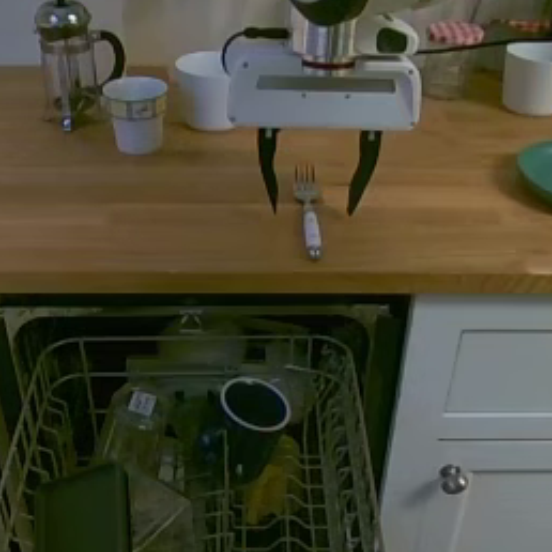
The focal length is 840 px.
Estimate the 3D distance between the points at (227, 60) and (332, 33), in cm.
11.4
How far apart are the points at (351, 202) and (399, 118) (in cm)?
10.3
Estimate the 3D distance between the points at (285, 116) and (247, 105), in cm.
4.1
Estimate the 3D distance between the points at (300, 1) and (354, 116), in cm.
19.9
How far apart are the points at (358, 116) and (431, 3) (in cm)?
14.8
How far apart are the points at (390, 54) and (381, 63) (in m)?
0.012
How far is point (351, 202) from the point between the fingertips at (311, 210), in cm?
4.7
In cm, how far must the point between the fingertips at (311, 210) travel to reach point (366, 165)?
8.0
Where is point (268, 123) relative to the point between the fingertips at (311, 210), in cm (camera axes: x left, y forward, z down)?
5.2, -7.0, -7.9
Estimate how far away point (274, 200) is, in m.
0.931
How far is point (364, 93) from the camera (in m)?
0.861
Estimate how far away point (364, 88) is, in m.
0.861
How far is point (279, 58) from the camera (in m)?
0.844
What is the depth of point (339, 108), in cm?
86.9
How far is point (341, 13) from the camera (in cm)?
68.6
